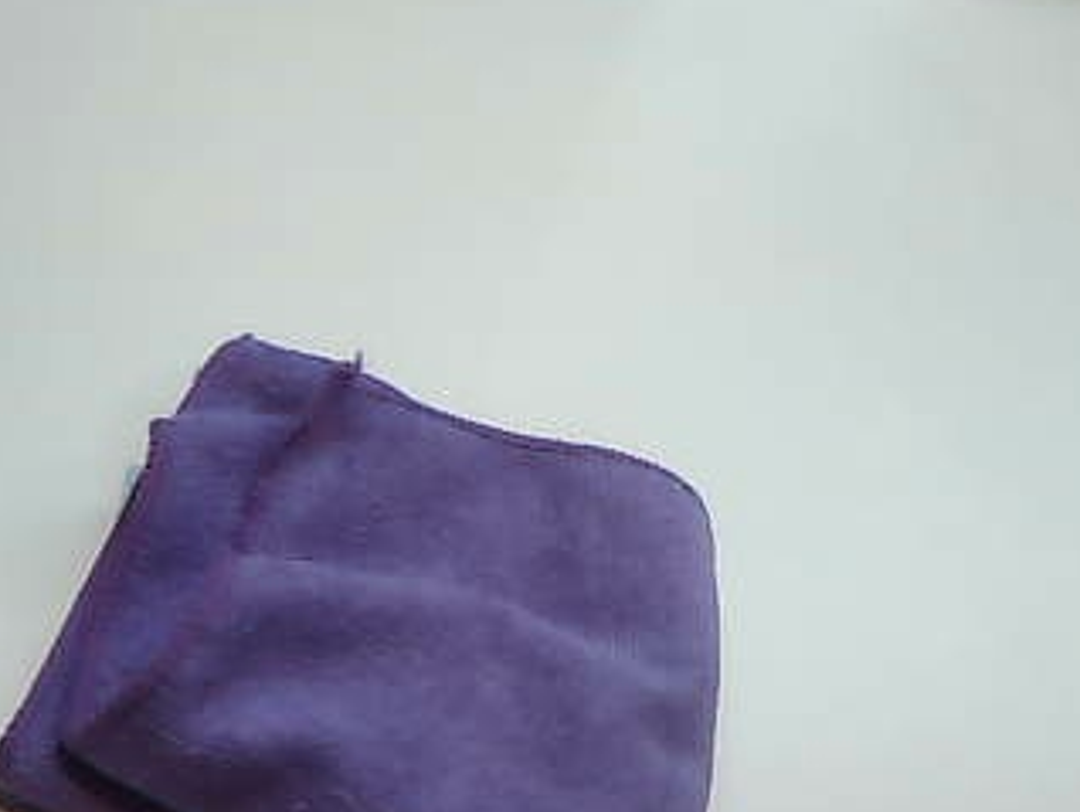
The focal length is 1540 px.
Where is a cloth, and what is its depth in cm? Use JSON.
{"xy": [375, 626], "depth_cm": 34.1}
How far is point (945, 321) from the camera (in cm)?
57.1
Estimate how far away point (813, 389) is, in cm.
51.5
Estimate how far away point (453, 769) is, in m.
0.328
